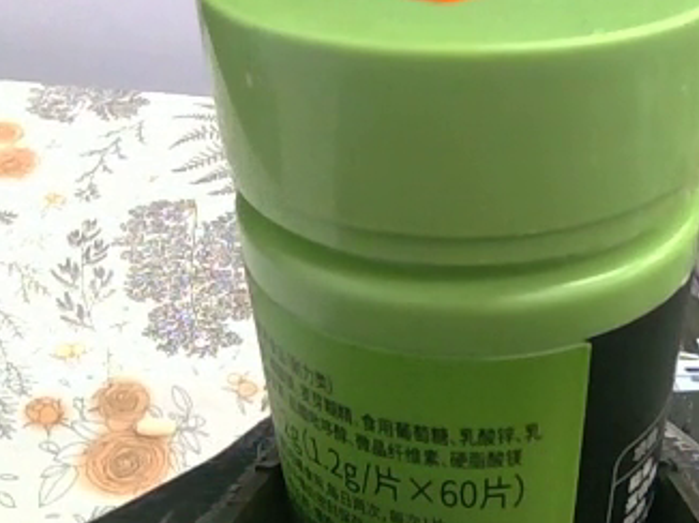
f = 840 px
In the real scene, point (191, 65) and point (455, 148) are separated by 732 mm, point to point.
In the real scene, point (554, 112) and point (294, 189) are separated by 22 mm, point to point.
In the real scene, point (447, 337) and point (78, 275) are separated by 516 mm, point to point.
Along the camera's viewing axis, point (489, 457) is 79 mm out.
